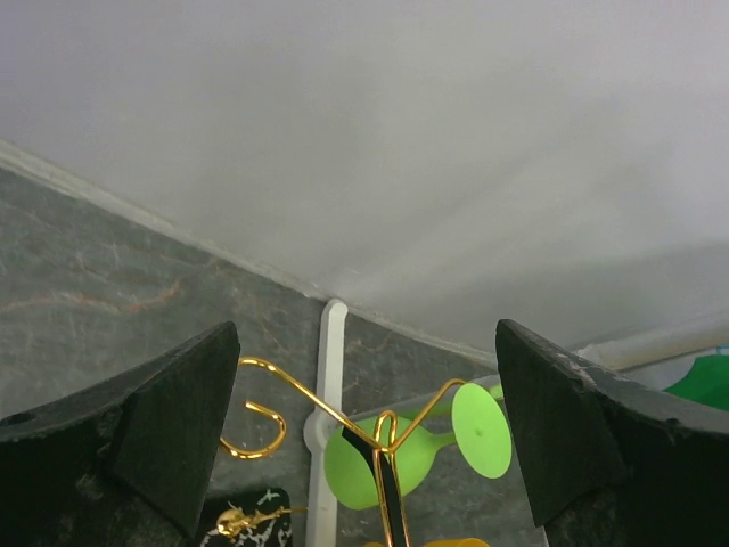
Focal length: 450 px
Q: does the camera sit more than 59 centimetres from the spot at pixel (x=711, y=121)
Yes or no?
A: no
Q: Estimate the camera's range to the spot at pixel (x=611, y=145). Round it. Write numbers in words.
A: forty-two centimetres
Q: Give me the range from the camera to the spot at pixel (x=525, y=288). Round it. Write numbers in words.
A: sixty-three centimetres
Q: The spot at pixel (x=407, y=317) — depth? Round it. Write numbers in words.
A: seventy-two centimetres
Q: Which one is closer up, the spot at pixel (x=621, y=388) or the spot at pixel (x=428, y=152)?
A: the spot at pixel (x=621, y=388)
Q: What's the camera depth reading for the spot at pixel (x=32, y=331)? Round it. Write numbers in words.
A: forty-three centimetres
